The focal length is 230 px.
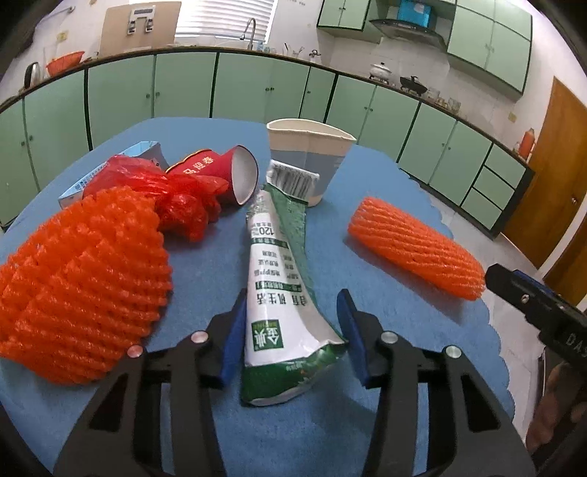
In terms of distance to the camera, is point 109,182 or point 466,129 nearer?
point 109,182

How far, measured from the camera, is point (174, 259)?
0.142 meters

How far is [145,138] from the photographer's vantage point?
0.984ft

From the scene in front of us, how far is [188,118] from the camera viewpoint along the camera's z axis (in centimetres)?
40.3

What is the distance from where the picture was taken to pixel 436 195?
69.48 inches

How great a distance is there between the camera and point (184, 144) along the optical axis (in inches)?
11.46

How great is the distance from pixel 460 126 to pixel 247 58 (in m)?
1.768

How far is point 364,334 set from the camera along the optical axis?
0.082 metres

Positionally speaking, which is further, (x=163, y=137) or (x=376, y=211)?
(x=163, y=137)

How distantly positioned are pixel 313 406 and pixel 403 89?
2563 millimetres

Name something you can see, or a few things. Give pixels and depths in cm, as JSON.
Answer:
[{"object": "red plastic bag", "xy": [176, 198], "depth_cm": 13.3}, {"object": "grey-and-white paper cup", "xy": [308, 158], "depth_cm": 19.1}, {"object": "blue table mat", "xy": [367, 176], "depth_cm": 30.6}, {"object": "red paper cup", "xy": [228, 173], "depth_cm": 16.8}]

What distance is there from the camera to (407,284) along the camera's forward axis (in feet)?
0.547

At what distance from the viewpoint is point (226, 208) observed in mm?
195

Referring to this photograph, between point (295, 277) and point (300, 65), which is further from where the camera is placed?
point (300, 65)

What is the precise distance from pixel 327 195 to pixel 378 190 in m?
0.082

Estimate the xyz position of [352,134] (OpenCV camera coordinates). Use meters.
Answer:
(0.586, -1.110, 2.111)

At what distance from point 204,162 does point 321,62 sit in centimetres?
300.4

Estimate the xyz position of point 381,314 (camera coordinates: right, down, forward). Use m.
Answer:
(0.059, 0.050, 0.143)
